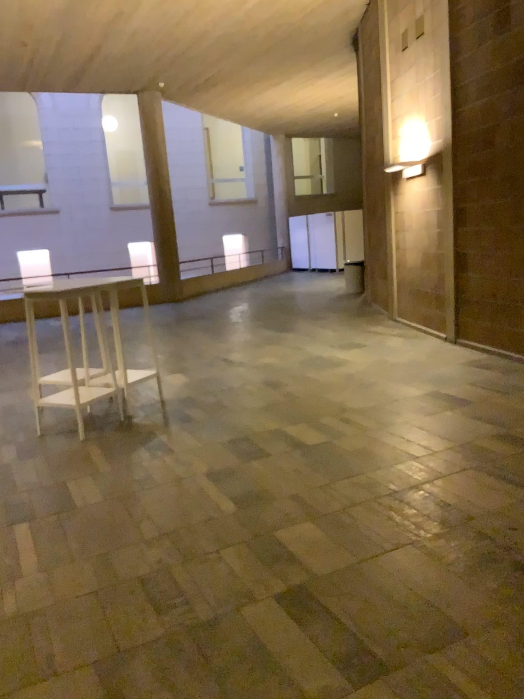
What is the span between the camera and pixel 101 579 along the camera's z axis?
2615 millimetres

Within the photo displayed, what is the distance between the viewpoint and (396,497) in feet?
10.4

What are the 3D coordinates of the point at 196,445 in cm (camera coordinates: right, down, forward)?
(-46, 74, 420)

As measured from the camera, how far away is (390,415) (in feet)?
14.8

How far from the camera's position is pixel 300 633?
7.09ft

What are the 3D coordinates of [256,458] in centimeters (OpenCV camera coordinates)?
(-3, 77, 387)

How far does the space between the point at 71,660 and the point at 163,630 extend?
1.12ft

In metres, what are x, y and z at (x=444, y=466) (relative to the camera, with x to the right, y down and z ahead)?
(1.10, 0.75, 3.50)

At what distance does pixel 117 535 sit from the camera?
2986 mm

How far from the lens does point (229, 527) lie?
299 cm

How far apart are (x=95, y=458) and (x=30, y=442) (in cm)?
76

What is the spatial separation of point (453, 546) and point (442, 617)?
1.71ft

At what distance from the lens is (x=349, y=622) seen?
2197 mm

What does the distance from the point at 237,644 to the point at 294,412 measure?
270 cm

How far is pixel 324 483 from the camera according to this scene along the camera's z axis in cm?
342

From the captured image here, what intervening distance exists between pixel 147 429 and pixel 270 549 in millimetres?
2108

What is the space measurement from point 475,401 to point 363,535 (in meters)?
2.25

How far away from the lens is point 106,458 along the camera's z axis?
405 cm
